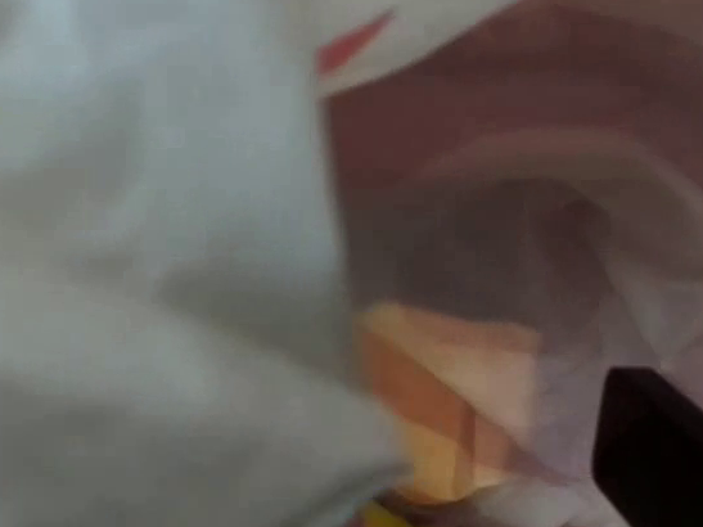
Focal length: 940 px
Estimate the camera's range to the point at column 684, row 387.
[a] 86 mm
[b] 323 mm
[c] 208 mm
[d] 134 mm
[c]

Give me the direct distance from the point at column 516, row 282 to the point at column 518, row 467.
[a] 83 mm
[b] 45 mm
[b]

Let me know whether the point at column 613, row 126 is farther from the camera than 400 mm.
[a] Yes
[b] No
[b]

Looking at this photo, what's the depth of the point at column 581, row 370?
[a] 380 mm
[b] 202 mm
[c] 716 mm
[b]

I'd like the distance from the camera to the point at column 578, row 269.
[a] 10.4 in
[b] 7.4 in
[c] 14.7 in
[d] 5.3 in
[b]

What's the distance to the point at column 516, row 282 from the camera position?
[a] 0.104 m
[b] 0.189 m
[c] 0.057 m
[b]

